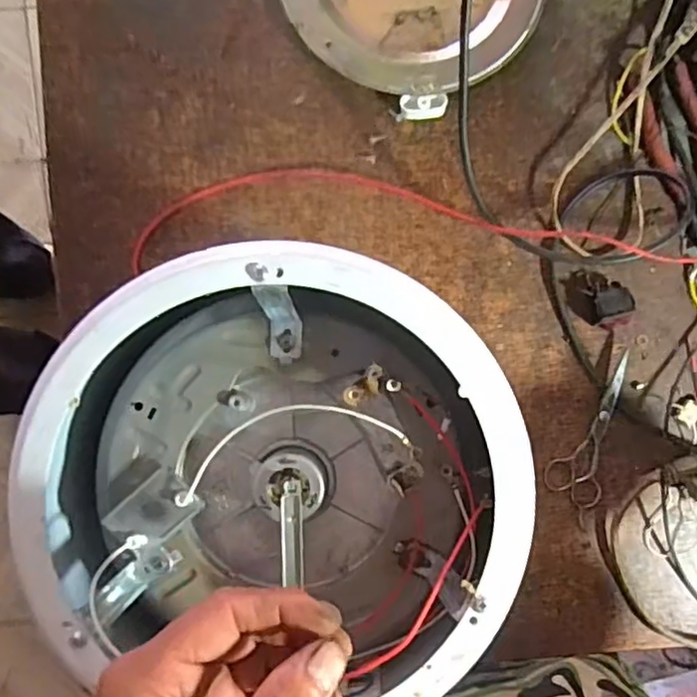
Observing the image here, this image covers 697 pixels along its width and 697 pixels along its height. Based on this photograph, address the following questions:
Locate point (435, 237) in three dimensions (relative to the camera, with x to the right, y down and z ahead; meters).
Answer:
(0.070, -0.086, 0.518)

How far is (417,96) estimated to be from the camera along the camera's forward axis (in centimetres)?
51.0

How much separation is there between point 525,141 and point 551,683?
0.399m

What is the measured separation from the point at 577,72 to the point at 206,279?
367mm

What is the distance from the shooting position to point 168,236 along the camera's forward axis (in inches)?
20.58

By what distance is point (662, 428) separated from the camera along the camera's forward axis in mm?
494

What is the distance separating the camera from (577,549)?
503mm

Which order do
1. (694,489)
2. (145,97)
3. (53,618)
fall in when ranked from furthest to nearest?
(145,97)
(694,489)
(53,618)

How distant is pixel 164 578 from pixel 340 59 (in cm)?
38.6

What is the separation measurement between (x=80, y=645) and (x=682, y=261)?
48.8 centimetres

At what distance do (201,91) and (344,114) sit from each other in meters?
0.108

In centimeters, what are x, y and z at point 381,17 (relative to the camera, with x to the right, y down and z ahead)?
(2.8, -25.2, 52.4)

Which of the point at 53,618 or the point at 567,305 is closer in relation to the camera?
the point at 53,618

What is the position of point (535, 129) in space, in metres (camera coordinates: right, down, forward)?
(0.149, -0.171, 0.519)

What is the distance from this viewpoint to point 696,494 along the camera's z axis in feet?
1.573

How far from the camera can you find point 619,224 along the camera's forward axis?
1.687ft

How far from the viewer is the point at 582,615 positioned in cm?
49.9

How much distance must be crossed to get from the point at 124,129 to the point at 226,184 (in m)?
0.083

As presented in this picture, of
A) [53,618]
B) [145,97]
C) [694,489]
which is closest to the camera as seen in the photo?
[53,618]

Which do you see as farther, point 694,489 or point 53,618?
point 694,489

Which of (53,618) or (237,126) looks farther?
(237,126)

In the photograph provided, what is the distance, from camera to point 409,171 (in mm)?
523

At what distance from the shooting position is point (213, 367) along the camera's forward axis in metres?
0.376
